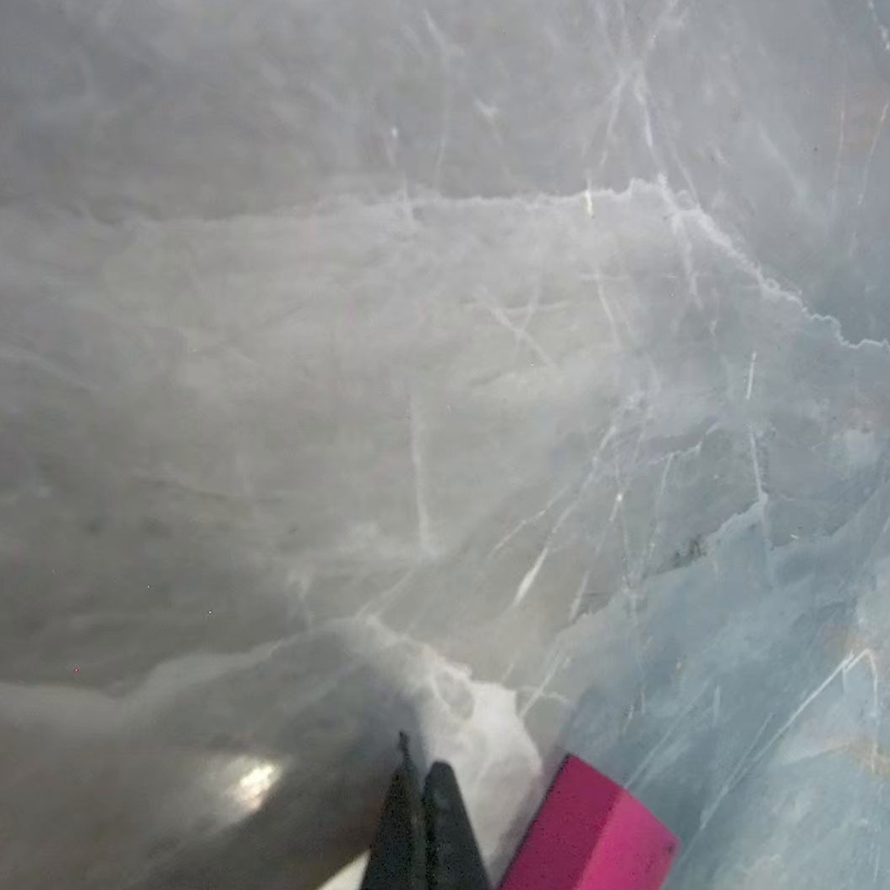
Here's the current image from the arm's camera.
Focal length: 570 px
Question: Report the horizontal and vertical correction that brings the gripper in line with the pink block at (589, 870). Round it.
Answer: Right 0.03 m, down 0.03 m

